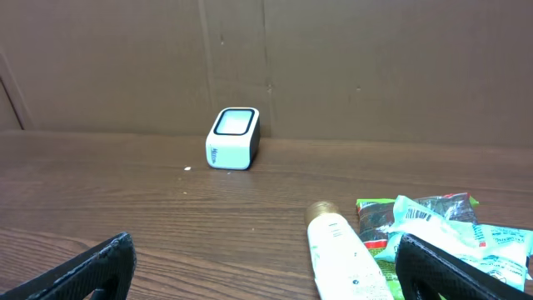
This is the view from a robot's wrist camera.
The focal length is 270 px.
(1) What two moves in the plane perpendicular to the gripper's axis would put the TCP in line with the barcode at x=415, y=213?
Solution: Right by 156 mm, then down by 106 mm.
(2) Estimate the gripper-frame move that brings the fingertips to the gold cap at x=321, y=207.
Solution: Right by 69 mm, then down by 135 mm, then forward by 204 mm.
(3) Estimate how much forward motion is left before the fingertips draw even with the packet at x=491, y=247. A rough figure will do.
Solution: 103 mm.
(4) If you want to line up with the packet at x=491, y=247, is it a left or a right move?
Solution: Right.
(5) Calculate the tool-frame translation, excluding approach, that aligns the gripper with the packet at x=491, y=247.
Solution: Right by 194 mm, then down by 100 mm.
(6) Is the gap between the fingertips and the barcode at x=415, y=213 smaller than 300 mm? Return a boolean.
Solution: True
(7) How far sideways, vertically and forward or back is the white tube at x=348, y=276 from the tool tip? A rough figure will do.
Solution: Right by 79 mm, then down by 144 mm, then forward by 110 mm.
